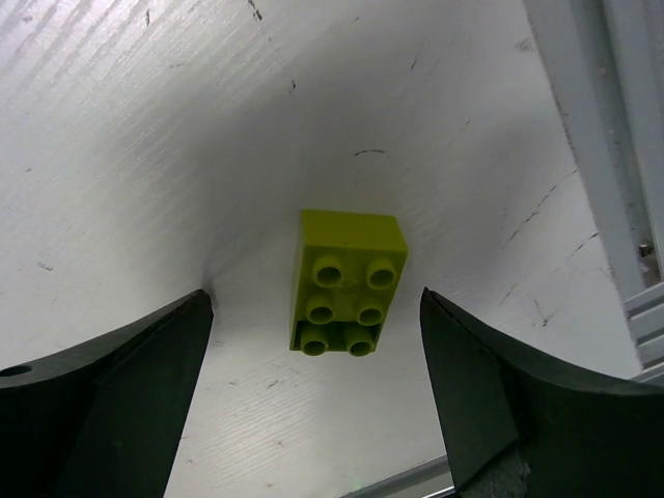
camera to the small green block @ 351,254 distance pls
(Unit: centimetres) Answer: 12.0
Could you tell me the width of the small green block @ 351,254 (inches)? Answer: 1.3
